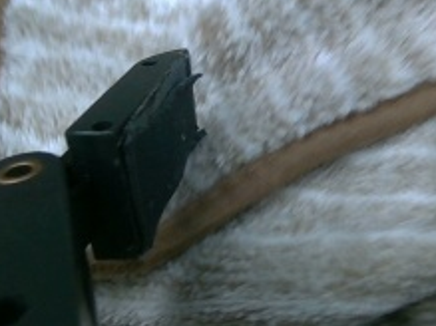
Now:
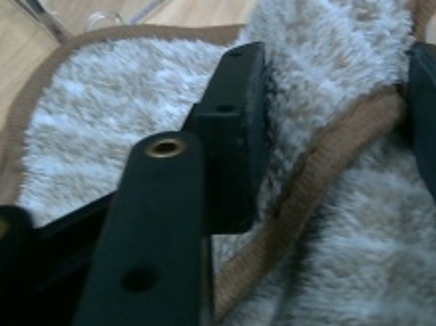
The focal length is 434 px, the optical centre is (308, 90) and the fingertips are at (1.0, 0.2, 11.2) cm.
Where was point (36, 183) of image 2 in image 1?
[16, 67]
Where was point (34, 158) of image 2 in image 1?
[14, 40]
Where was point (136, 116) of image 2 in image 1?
[128, 2]
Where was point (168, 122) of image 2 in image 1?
[163, 12]
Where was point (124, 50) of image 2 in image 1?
out of view
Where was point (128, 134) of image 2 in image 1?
[120, 20]
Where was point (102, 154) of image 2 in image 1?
[90, 38]
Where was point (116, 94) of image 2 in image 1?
out of view
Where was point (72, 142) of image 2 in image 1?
[57, 25]
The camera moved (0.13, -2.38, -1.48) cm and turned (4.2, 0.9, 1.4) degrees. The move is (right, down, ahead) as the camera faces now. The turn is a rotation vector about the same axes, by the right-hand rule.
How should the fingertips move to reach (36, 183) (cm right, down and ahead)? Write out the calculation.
Match in image 1: (16, 67)
Lens distortion: small
With the camera's turn undone = (16, 67) rotated by (-4.2, -0.9, -1.4) degrees = (6, 106)
Shift in y = 106 − 183 = -77 px
Pixels from centre = 106 − 90 = 16 px
Depth = (focal length × move down − pixels from centre × move ahead) ÷ shift = (434 × (-2.38) − 16 × (-1.48)) ÷ (-77) = (-1032.92 − (-23.68)) ÷ (-77) = -1009.24 ÷ (-77) = 13.1 cm
Right of the camera = (x − centre x) × depth ÷ focal length = (36 − 308) × 13.1 ÷ 434 = -8.2 cm
Down from the camera = (y − centre y) × depth ÷ focal length = (183 − 90) × 13.1 ÷ 434 = 2.8 cm
Offset = (right, down, depth) − fingertips = (-8.2, 2.8, 13.1) − (1.0, 0.2, 11.2) = (-9.2, 2.6, 1.9) cm
Between the fingers? no
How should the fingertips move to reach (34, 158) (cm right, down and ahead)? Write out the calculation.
Match in image 1: (14, 40)
Lens distortion: small
With the camera's turn undone = (14, 40) rotated by (-4.2, -0.9, -1.4) degrees = (5, 79)
Shift in y = 79 − 158 = -79 px
Pixels from centre = 79 − 90 = -11 px
Depth = (focal length × move down − pixels from centre × move ahead) ÷ shift = (434 × (-2.38) − (-11) × (-1.48)) ÷ (-79) = (-1032.92 − 16.28) ÷ (-79) = -1049.2 ÷ (-79) = 13.3 cm
Right of the camera = (x − centre x) × depth ÷ focal length = (34 − 308) × 13.3 ÷ 434 = -8.4 cm
Down from the camera = (y − centre y) × depth ÷ focal length = (158 − 90) × 13.3 ÷ 434 = 2.1 cm
Offset = (right, down, depth) − fingertips = (-8.4, 2.1, 13.3) − (1.0, 0.2, 11.2) = (-9.4, 1.9, 2.1) cm
Between the fingers? no
